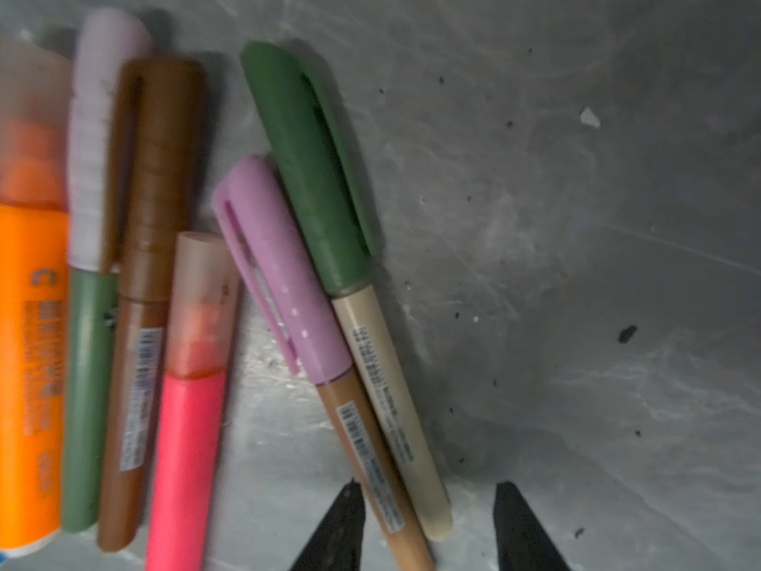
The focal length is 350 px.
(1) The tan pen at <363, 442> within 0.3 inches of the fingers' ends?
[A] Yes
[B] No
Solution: [B] No
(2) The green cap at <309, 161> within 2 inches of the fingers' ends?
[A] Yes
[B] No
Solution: [B] No
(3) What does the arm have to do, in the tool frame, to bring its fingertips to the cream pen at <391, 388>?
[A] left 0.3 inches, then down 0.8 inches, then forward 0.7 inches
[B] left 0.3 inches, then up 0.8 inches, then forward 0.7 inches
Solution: [B] left 0.3 inches, then up 0.8 inches, then forward 0.7 inches
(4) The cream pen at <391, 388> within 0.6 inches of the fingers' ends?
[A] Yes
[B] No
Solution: [B] No
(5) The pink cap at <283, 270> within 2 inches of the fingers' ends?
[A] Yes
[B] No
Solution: [B] No
